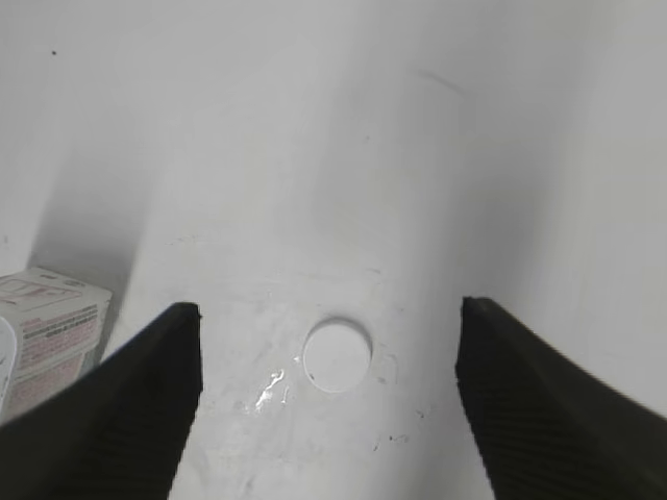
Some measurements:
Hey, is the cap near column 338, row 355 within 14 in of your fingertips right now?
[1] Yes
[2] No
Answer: 1
